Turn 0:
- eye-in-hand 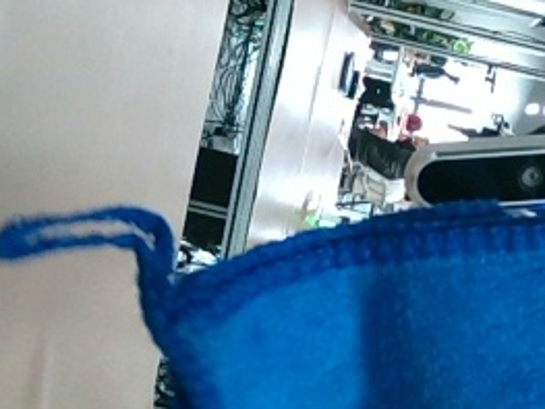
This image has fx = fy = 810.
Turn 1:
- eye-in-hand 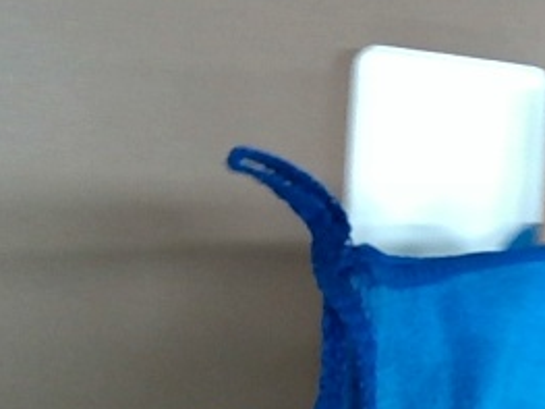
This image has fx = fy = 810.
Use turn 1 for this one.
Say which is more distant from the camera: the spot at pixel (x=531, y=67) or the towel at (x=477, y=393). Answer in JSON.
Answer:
{"result": "spot at pixel (x=531, y=67)"}
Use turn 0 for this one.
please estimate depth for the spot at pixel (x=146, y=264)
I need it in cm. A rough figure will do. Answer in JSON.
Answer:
{"result_cm": 14}
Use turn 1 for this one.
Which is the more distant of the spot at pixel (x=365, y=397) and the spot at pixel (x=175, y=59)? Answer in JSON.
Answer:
{"result": "spot at pixel (x=175, y=59)"}
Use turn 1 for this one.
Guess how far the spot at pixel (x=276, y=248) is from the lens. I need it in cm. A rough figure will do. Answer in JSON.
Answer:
{"result_cm": 39}
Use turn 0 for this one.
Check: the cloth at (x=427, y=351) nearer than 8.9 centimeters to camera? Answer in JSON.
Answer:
{"result": false}
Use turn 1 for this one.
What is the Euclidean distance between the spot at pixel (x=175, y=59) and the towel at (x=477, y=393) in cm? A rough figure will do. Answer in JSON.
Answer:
{"result_cm": 23}
